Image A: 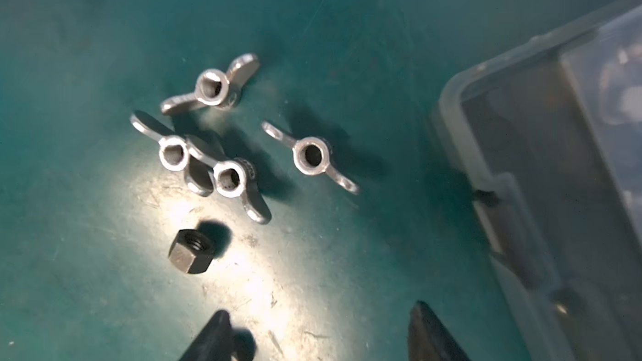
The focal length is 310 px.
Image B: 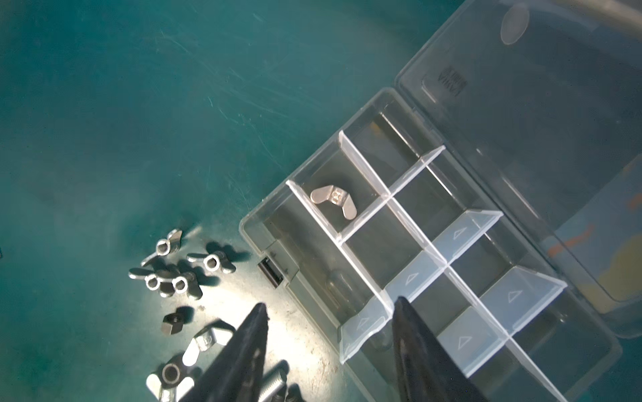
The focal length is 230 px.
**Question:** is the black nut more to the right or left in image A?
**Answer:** left

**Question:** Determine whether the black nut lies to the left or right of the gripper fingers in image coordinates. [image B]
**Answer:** left

